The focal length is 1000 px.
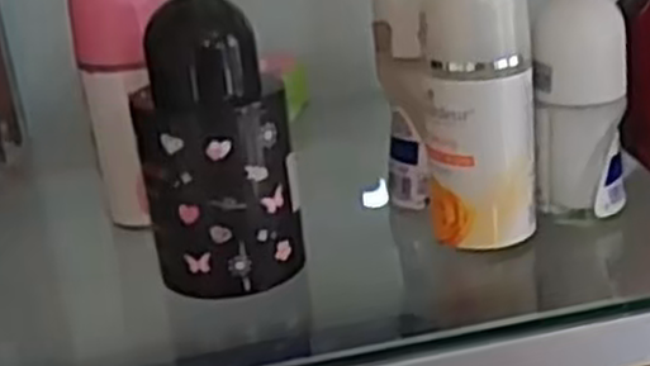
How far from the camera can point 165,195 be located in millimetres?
353

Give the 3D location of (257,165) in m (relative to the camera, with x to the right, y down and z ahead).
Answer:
(-0.022, -0.006, 0.352)

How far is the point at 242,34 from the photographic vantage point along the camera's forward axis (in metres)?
0.35

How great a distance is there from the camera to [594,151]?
379 millimetres

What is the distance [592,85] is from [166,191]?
158 millimetres

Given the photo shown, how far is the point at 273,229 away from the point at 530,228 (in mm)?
97

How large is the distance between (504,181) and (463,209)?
19mm

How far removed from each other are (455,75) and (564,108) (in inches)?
1.87

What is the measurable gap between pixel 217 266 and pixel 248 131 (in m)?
0.05

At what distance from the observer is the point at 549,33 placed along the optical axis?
367 millimetres

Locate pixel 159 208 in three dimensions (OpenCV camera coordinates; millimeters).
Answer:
(-57, 9, 360)

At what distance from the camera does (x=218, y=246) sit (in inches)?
13.96

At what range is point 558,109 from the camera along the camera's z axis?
374 mm

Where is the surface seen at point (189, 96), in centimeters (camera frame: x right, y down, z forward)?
(-4.5, -2.9, 34.9)

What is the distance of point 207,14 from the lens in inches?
13.81

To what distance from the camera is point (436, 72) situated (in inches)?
14.20

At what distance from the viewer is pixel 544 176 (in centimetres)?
38.3
